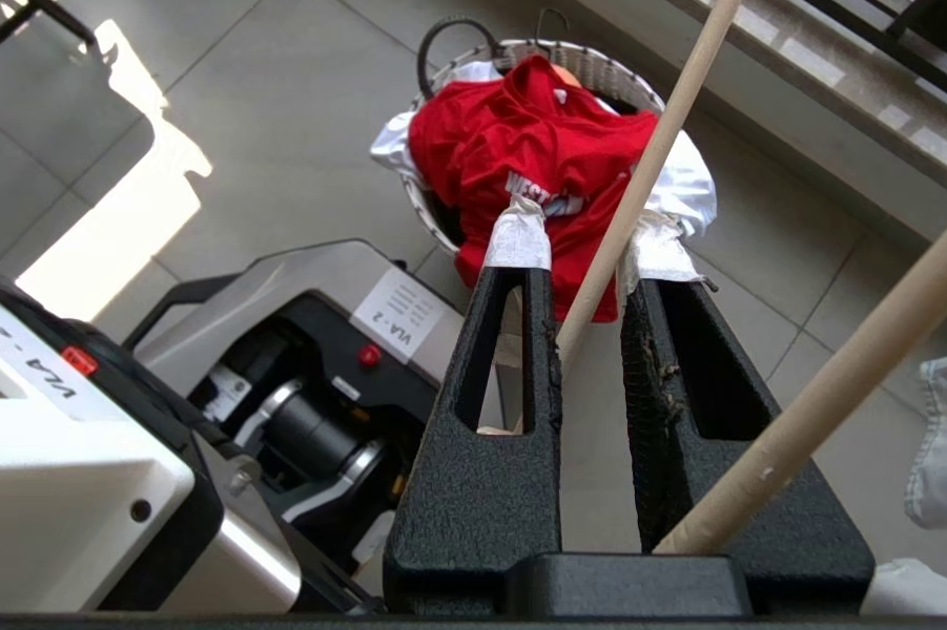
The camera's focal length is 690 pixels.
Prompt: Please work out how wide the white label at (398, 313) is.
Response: about 0.099m

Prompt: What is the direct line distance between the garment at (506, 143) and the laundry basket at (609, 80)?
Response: about 0.200m

